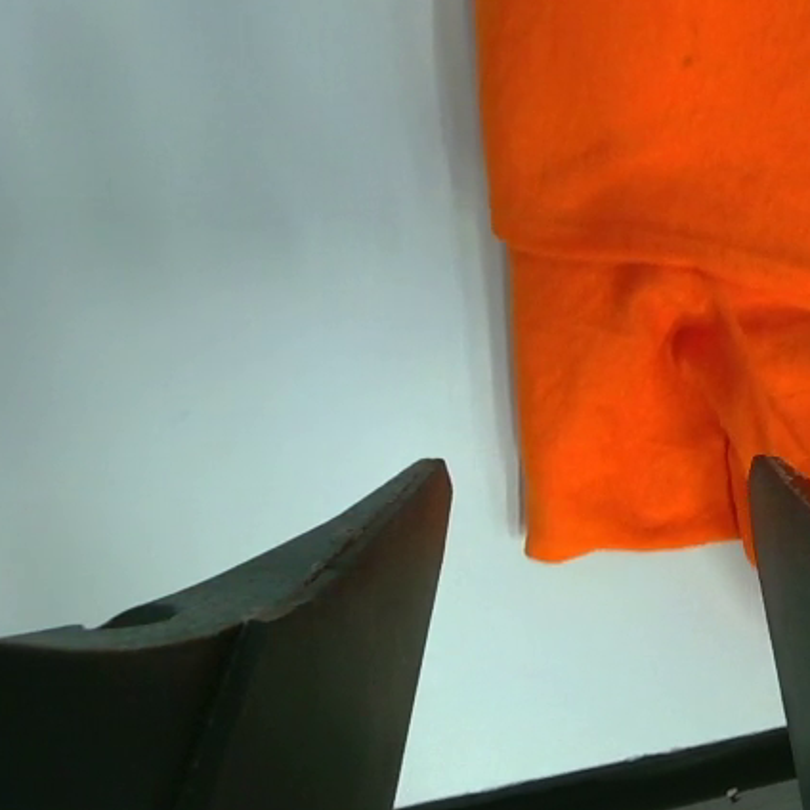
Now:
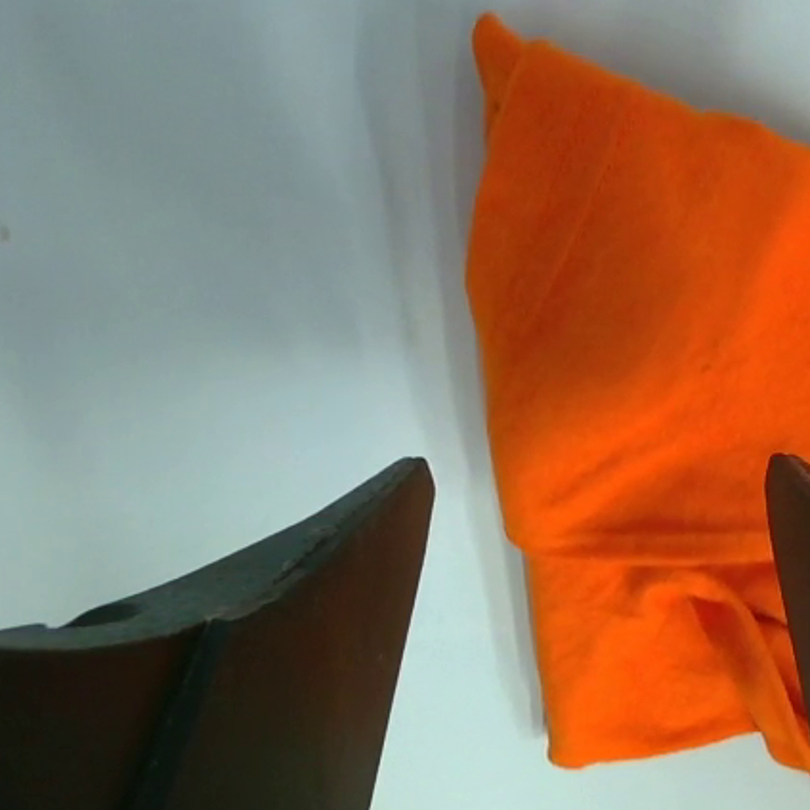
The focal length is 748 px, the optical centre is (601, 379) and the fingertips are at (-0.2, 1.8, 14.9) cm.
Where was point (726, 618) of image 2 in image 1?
[711, 367]
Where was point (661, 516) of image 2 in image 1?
[648, 220]
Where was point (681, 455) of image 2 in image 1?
[664, 163]
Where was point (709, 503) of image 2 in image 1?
[692, 217]
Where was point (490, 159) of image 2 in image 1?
out of view
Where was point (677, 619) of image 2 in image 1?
[660, 367]
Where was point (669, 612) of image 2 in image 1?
[653, 349]
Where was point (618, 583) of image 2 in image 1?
[605, 290]
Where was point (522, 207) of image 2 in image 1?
out of view
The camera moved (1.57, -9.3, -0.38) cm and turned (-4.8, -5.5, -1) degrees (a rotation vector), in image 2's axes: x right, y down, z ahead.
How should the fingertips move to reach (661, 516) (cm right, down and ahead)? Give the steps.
Match in image 1: (648, 220)
Lens distortion: small
Corrected for the turn = (648, 220) rotated by (4.8, 5.5, 1) degrees = (726, 152)
Shift in y = 152 - 516 = -364 px
Pixels from centre = 152 - 379 = -227 px
Depth = (focal length · move down - pixels from centre · move ahead) / shift = (748 · (-9.3) - (-227) · (-0.38)) / (-364) = (-6956.4 - 86.26) / (-364) = -7042.66 / (-364) = 19.3 cm
Right of the camera = (x - centre x) · depth / focal length = (661 - 601) · 19.3 / 748 = 1.5 cm
Down from the camera = (y - centre y) · depth / focal length = (516 - 379) · 19.3 / 748 = 3.5 cm
From the fingertips = (right, down, depth) - fingertips = (1.5, 3.5, 19.3) - (-0.2, 1.8, 14.9) = (1.7, 1.7, 4.4) cm
Would closing now pinch that exact spot? no
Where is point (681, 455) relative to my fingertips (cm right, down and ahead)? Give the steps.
Match in image 1: (664, 163)
Lens distortion: small
Corrected for the turn = (664, 163) rotated by (4.8, 5.5, 1) degrees = (745, 92)
Shift in y = 92 - 455 = -363 px
Pixels from centre = 92 - 379 = -287 px
Depth = (focal length · move down - pixels from centre · move ahead) / shift = (748 · (-9.3) - (-287) · (-0.38)) / (-363) = (-6956.4 - 109.06) / (-363) = -7065.46 / (-363) = 19.5 cm
Right of the camera = (x - centre x) · depth / focal length = (681 - 601) · 19.5 / 748 = 2.1 cm
Down from the camera = (y - centre y) · depth / focal length = (455 - 379) · 19.5 / 748 = 2.0 cm
From the fingertips = (right, down, depth) - fingertips = (2.1, 2.0, 19.5) - (-0.2, 1.8, 14.9) = (2.3, 0.2, 4.6) cm
Would closing now pinch that exact spot? no
